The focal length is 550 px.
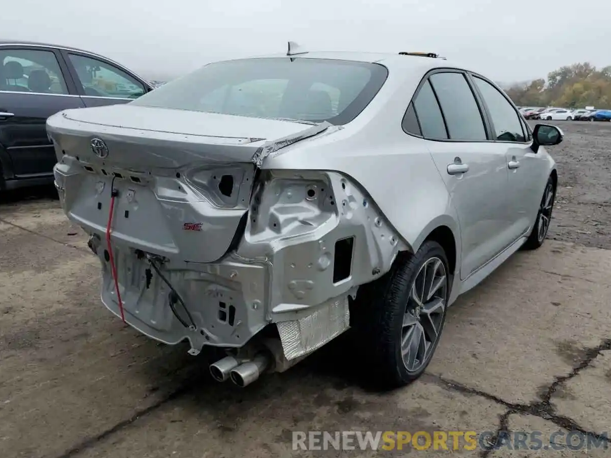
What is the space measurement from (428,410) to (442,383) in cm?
28

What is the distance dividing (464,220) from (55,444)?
2225mm

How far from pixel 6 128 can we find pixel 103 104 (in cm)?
116

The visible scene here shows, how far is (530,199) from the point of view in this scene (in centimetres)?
431

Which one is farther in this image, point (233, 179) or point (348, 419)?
point (348, 419)

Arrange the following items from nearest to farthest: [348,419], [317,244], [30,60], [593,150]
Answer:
[317,244]
[348,419]
[30,60]
[593,150]

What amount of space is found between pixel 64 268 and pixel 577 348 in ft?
11.7

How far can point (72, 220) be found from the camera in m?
2.58

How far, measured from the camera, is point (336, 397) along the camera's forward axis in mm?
2656

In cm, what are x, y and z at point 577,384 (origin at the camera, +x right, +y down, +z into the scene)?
(139, 80, 285)

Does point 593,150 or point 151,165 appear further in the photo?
point 593,150

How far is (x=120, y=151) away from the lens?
7.10 feet

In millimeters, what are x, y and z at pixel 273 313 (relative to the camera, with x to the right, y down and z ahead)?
(-117, 311, 2034)

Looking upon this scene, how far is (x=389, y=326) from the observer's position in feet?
8.10

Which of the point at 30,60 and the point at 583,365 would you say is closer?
the point at 583,365

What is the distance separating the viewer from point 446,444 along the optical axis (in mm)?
2354

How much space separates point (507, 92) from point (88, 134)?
326 centimetres

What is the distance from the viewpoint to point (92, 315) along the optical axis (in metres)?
3.47

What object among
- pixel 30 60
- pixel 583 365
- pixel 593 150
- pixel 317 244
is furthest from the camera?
pixel 593 150

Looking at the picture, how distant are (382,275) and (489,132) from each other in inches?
66.9

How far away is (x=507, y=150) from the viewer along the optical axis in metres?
3.66

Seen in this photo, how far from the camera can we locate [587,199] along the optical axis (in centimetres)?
771

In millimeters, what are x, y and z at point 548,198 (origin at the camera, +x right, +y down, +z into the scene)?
(2222, -280, 5075)
